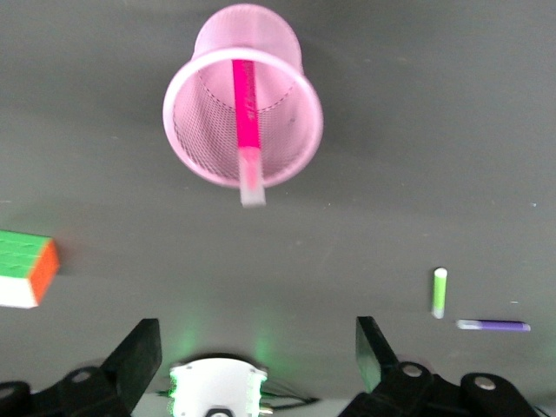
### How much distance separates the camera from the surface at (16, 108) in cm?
28.2

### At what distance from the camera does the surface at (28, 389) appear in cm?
10.1

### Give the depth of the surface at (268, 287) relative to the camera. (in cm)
48.8

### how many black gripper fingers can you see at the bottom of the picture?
two fingers

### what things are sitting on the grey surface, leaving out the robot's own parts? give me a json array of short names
["pink mesh cup", "pink marker", "colour cube", "green and white marker", "purple and white marker"]

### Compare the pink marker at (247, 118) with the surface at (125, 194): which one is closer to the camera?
pink marker at (247, 118)

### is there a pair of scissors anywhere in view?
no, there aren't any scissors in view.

